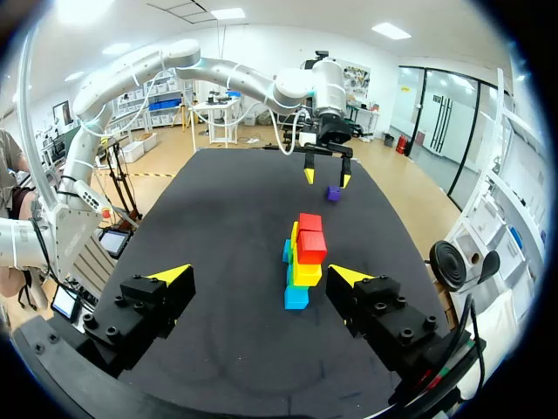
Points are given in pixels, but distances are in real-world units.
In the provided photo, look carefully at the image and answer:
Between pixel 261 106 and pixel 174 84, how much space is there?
7.028ft

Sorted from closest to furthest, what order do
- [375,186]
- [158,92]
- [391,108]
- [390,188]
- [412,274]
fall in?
1. [412,274]
2. [375,186]
3. [390,188]
4. [158,92]
5. [391,108]

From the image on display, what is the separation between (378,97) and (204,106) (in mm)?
4252

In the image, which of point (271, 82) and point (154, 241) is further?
point (271, 82)

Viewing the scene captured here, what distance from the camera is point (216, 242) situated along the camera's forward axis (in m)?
0.35

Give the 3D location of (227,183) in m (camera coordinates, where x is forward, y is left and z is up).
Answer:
(0.514, 0.111, 0.056)

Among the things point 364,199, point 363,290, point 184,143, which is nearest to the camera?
point 363,290

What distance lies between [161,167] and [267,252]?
241.0cm

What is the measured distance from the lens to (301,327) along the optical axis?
0.733 feet

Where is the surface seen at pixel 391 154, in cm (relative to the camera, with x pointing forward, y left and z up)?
(325.4, -268.7, 105.3)

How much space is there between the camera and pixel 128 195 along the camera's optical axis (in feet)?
3.98

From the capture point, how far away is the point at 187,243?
33.8 cm

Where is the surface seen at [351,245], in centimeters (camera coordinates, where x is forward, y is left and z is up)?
(35.6, -18.0, -9.0)

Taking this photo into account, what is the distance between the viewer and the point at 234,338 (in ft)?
0.67

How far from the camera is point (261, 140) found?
308.9 centimetres

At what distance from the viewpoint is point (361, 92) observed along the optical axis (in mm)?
3572

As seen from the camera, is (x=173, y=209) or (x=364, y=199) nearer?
(x=173, y=209)

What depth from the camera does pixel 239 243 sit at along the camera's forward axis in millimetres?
349

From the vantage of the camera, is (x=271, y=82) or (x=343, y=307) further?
(x=271, y=82)

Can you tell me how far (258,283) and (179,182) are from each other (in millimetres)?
389

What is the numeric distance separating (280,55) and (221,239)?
4.38 meters

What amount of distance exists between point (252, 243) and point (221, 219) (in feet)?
0.32

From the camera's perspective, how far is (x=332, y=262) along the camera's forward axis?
32.3 cm
